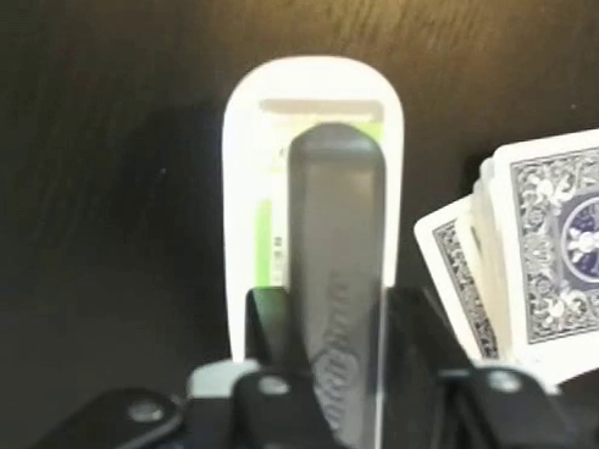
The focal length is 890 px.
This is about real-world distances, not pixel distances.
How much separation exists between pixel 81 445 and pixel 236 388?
0.085 feet

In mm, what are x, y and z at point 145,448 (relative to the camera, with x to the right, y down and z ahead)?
(-19, 28, 110)

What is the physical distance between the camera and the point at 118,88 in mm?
241

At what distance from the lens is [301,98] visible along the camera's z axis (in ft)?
0.571

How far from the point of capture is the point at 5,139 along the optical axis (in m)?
0.235

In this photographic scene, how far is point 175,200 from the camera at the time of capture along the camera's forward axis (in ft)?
0.820

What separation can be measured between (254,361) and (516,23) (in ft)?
0.537

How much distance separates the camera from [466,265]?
276 millimetres

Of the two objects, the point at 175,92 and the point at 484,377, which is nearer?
the point at 484,377

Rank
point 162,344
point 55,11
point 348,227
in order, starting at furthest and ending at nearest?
point 162,344 > point 55,11 > point 348,227

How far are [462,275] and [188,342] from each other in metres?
0.085

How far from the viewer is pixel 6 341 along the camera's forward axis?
0.242 metres

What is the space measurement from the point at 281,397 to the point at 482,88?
0.554ft

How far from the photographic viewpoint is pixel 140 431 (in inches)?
4.39

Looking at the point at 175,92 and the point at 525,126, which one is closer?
the point at 175,92

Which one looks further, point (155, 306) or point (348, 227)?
point (155, 306)

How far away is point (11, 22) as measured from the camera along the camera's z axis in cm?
23.1

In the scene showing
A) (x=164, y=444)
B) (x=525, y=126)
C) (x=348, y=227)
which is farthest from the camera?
(x=525, y=126)

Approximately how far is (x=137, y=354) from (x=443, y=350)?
0.130 m

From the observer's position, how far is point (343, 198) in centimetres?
16.5

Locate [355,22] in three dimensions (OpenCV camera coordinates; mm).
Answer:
(15, -57, 257)

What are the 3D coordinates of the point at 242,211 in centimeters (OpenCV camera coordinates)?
(-1.2, -0.2, 17.7)
